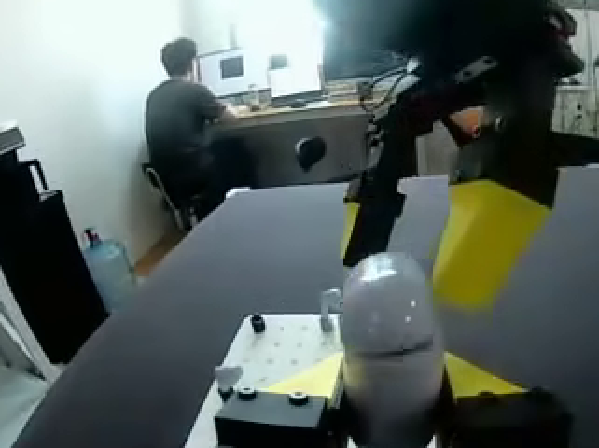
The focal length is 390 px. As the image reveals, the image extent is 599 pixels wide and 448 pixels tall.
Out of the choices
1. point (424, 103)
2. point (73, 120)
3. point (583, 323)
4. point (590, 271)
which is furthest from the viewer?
point (73, 120)

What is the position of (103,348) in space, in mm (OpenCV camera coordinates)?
(-204, 123, 349)

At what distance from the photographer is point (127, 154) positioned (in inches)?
88.85

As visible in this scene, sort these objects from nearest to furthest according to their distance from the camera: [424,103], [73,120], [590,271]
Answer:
1. [424,103]
2. [590,271]
3. [73,120]

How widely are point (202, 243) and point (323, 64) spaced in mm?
1909

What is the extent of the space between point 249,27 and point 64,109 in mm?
1589

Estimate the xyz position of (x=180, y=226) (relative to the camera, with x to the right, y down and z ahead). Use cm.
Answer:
(-83.5, 2.4, 264.7)

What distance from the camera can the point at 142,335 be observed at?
361 mm

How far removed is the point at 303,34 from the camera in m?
2.653

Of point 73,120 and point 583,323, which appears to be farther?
point 73,120

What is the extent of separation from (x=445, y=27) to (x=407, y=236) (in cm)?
32.9

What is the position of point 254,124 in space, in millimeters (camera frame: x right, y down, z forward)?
(-254, -530, 2071)

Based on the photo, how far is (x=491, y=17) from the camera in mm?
128

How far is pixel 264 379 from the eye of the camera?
0.886 ft

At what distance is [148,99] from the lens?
1945 mm

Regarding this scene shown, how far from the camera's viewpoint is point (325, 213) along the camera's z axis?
558 mm

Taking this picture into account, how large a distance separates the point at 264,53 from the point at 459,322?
239.6cm

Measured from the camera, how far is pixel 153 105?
75.39 inches

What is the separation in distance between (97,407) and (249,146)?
6.837ft

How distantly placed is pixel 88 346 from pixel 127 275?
148.9 centimetres

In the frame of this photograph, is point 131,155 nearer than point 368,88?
No

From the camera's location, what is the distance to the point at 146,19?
89.81 inches

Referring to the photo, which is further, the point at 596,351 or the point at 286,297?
the point at 286,297
